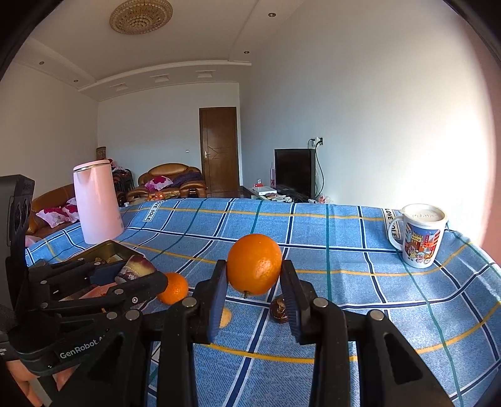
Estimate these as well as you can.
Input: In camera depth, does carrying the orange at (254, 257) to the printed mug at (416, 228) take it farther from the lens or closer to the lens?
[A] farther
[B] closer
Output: A
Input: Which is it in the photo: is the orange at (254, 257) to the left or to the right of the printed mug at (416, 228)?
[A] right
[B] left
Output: B
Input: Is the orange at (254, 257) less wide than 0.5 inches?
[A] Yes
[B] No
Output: B
